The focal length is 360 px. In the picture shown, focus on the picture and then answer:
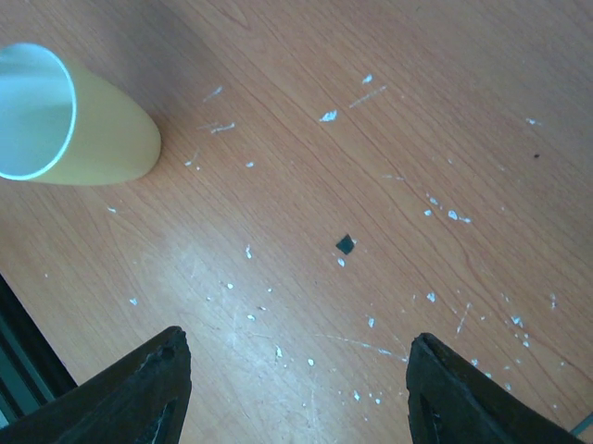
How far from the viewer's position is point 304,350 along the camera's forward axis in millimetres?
276

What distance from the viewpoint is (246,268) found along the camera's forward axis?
0.287 m

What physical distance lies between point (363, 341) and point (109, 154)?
22.0cm

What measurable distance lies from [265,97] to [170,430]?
0.246m

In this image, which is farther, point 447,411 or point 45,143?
point 45,143

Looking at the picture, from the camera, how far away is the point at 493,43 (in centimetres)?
24.5

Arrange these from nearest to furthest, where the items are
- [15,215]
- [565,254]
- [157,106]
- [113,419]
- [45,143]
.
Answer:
[113,419], [565,254], [45,143], [157,106], [15,215]

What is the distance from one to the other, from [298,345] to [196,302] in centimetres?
9.0

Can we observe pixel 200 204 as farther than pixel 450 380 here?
Yes

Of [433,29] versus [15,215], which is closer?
[433,29]

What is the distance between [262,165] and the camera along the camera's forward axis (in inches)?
11.16

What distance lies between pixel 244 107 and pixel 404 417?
0.860 feet

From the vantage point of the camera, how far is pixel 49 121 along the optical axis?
0.262 metres

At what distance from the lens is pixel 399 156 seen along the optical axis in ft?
0.854

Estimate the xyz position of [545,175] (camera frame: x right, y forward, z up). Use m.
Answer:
(0.166, 0.238, 0.030)

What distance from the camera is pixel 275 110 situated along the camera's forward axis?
0.281 meters

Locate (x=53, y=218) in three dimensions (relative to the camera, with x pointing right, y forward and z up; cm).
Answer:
(-22.3, 33.0, 0.1)

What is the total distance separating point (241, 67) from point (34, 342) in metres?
0.314

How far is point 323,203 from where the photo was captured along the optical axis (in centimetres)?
27.3

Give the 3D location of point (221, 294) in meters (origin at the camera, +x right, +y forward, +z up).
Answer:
(-0.060, 0.291, -0.060)

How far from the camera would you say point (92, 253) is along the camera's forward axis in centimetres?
32.0

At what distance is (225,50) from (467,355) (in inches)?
11.55

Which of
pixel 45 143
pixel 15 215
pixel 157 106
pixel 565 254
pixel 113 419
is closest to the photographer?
pixel 113 419
